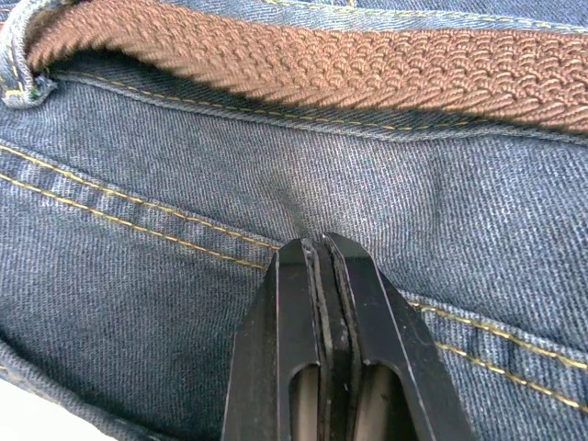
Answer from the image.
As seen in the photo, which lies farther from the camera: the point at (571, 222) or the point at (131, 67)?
the point at (131, 67)
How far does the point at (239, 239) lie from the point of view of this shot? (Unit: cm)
approx. 10.0 cm
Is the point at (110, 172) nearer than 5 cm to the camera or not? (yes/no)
no
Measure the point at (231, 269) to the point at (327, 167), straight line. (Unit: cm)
approx. 3.9 cm
